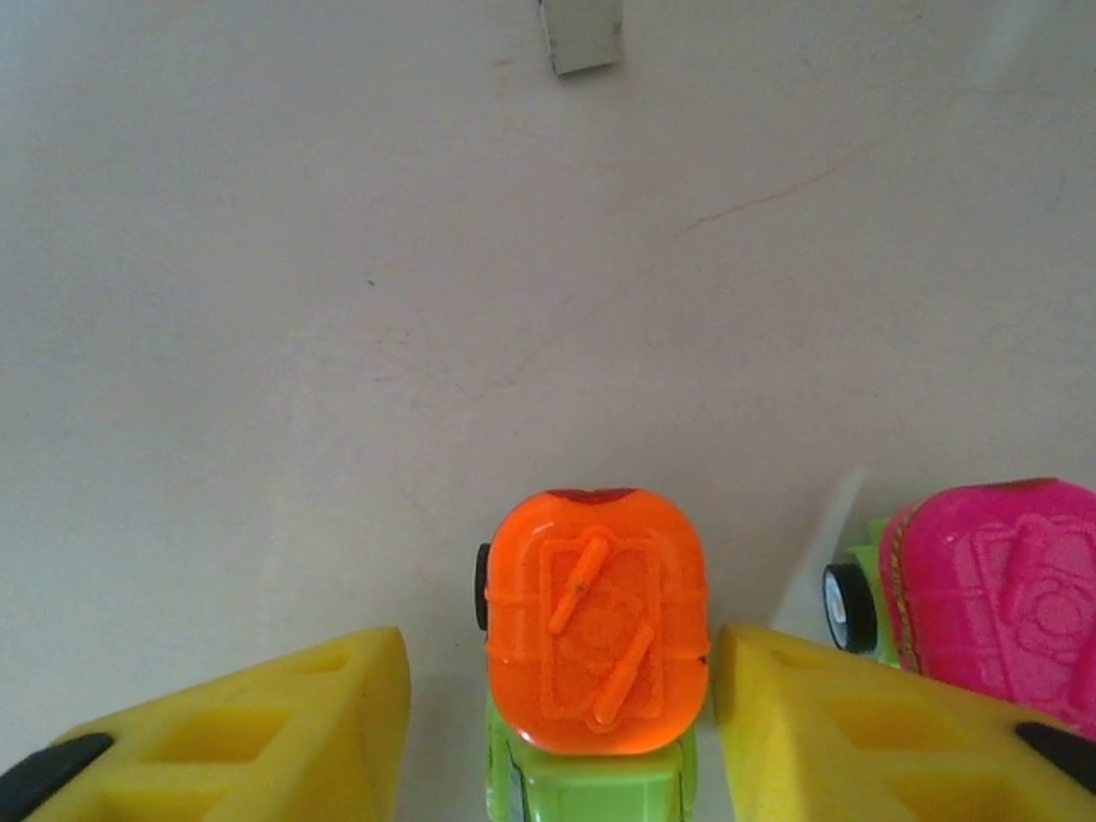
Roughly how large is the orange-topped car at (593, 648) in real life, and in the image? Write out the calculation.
Physical size ≈ 2.8 cm
Opposite edges: (589, 493), (597, 754)
Size in the image = √((597 - 589)² + (754 - 493)²) = 261 px
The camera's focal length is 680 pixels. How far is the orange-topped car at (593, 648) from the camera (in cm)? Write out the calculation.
Depth = focal length × physical size / size in the image = 680 × 2.8 / 261 = 7.3 cm
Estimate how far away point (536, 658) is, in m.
0.073
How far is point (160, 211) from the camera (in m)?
0.124
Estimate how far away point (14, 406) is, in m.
0.121
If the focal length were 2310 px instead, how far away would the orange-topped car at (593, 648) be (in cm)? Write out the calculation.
Depth = focal length × physical size / size in the image = 2310 × 2.8 / 261 = 24.8 cm
